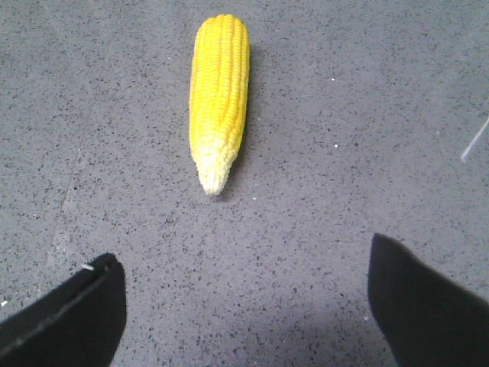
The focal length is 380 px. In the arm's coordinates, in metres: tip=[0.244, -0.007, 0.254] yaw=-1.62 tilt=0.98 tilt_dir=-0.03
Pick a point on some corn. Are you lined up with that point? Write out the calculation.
Corn: at (221, 53)
Spot straight below the gripper: (258, 361)
Gap right in the picture ≈ -0.023 m
Gap up in the picture ≈ 0.229 m
Picture right, in the arm's axes = (cos(yaw), sin(yaw)) = (cos(-1.62), sin(-1.62)) = (-0.049, -0.999)
Picture up, in the arm's axes = (-sin(yaw), cos(yaw)) = (0.999, -0.049)
Move = gap right × picture right + gap up × picture up = -0.023 × (-0.049, -0.999) + 0.229 × (0.999, -0.049) = (0.230, 0.012) m
Target = tip + move = (0.244, -0.007) + (0.230, 0.012) = (0.474, 0.005) m
Distance to move = √(0.230² + 0.012²) = 0.230 m
Lined up (within 0.02 m)? 0.230 ≥ 0.02, so no
